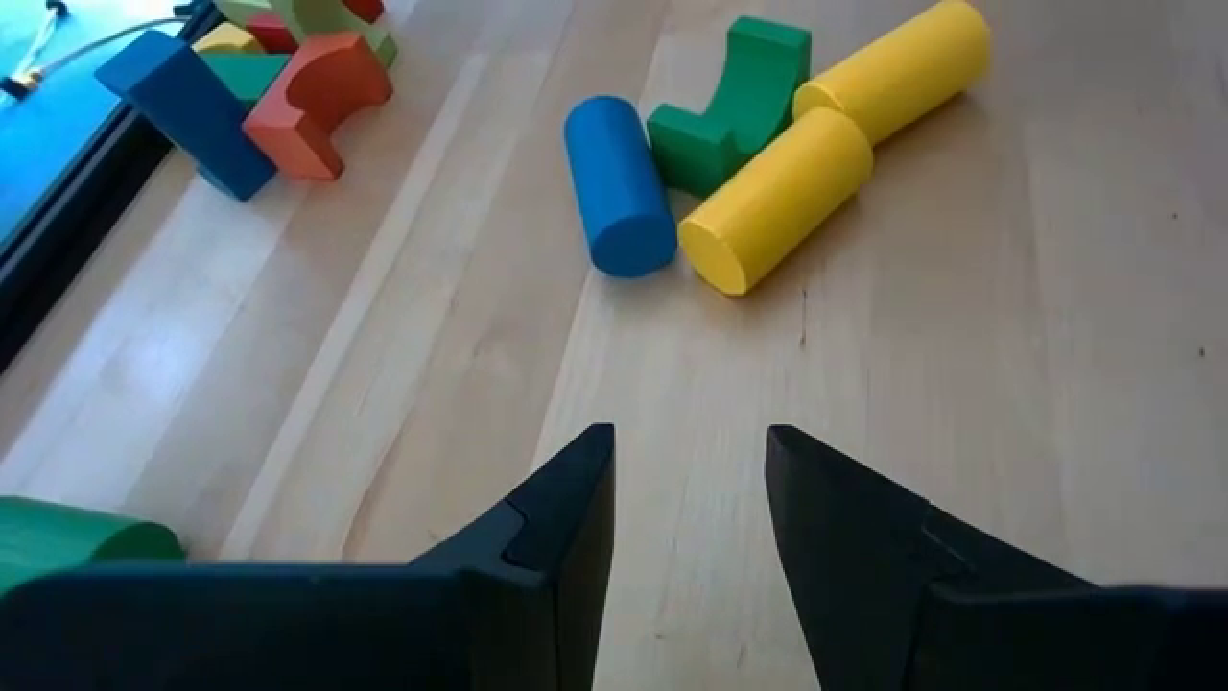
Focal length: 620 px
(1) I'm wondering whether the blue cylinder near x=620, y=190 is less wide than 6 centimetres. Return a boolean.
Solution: True
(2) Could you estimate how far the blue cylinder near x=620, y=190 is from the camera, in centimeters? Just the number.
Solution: 19.5
